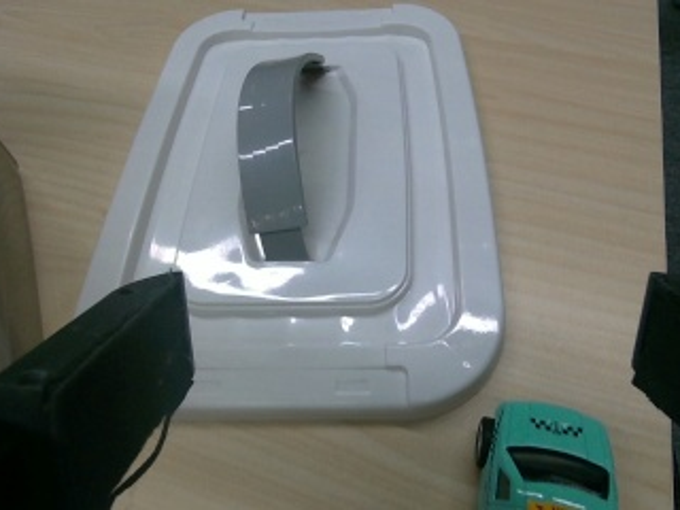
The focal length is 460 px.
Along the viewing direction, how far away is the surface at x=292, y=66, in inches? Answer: Roughly 8.0 in from the viewpoint.
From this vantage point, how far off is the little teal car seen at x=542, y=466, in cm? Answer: 12.8 cm from the camera.
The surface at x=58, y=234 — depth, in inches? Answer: Around 8.8 in.
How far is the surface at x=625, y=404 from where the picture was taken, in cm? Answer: Close to 15.8 cm.
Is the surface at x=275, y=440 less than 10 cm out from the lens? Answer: no
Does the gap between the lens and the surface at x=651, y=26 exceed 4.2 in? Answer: yes
